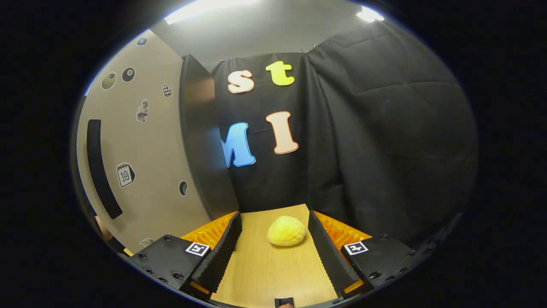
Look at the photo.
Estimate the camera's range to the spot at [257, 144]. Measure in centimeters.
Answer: 81.0 centimeters.
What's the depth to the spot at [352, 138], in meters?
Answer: I'd say 0.607 meters.
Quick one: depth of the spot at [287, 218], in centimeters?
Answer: Estimated at 50.9 centimeters.
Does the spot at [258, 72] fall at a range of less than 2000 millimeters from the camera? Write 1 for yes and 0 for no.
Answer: 1
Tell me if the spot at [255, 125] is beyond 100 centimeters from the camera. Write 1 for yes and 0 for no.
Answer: 0
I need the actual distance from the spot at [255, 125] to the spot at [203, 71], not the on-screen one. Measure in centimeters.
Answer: I get 47.3 centimeters.
